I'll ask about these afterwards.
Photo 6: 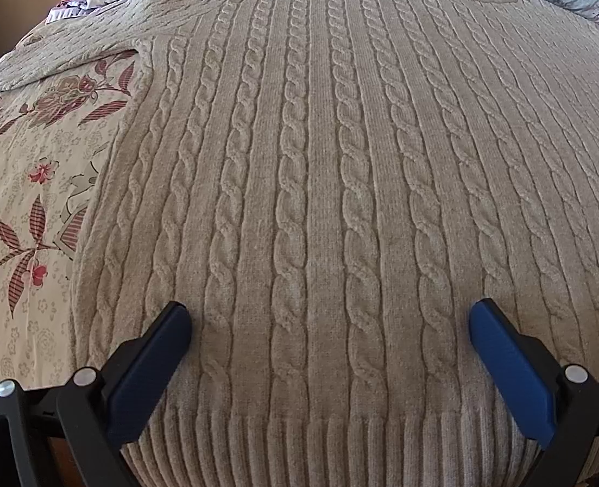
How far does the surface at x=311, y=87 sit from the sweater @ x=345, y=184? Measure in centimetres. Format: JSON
{"estimate_cm": 6.8}
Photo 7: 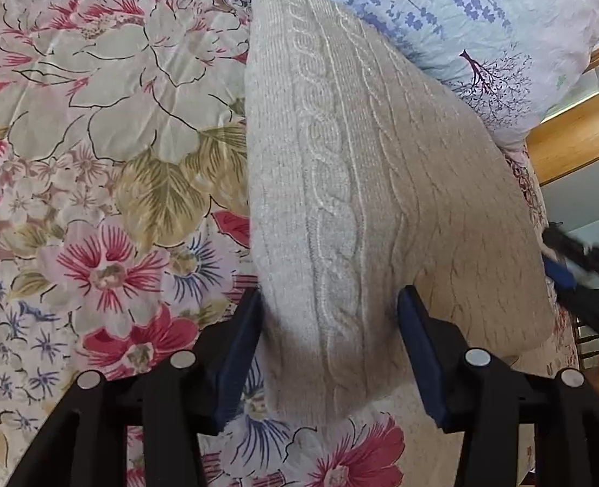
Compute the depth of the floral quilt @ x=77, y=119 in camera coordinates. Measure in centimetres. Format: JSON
{"estimate_cm": 10.7}
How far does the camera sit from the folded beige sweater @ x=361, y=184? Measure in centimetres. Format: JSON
{"estimate_cm": 11.4}
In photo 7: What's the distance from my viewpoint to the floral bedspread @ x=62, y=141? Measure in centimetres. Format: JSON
{"estimate_cm": 10.2}
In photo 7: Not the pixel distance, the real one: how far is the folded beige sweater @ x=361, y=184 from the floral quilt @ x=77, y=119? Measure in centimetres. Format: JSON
{"estimate_cm": 11.7}
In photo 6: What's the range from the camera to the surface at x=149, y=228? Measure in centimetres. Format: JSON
{"estimate_cm": 13.3}
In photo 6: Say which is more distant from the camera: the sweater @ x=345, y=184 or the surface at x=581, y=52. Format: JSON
{"estimate": "surface at x=581, y=52"}
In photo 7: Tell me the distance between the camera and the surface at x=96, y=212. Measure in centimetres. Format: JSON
{"estimate_cm": 10.6}
